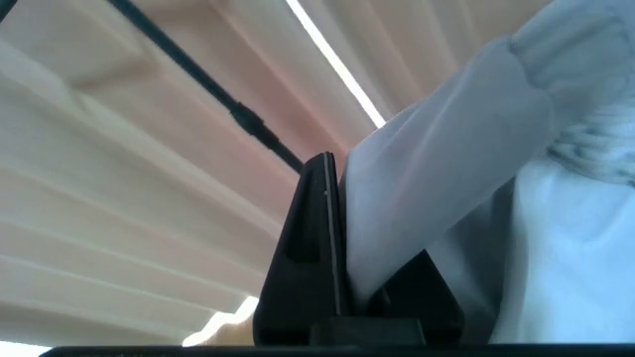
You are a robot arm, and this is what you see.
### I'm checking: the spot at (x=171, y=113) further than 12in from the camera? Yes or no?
yes

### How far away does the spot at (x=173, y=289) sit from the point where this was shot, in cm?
~103.5cm

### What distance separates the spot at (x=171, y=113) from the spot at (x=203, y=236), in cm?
~40.5cm

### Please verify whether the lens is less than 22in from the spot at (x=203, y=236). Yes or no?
no

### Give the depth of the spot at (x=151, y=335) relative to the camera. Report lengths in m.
~1.204m

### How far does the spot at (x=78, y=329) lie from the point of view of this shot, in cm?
~104.2cm

